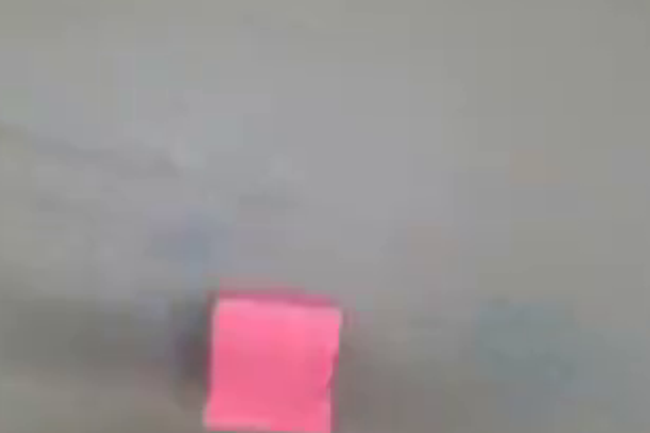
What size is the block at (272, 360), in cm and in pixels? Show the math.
Real span ≈ 6.6 cm
Edges: (266, 432), (279, 294)
Apparent span = √((279 − 266)² + (432 − 294)²) = 139 px
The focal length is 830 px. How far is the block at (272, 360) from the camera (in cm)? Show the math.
Distance = focal length × real span / apparent span = 830 × 6.6 / 139 = 39.4 cm
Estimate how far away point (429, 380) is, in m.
0.52
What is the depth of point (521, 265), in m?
0.51
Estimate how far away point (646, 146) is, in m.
0.51
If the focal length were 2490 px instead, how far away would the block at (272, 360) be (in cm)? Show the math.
Distance = focal length × real span / apparent span = 2490 × 6.6 / 139 = 118.2 cm
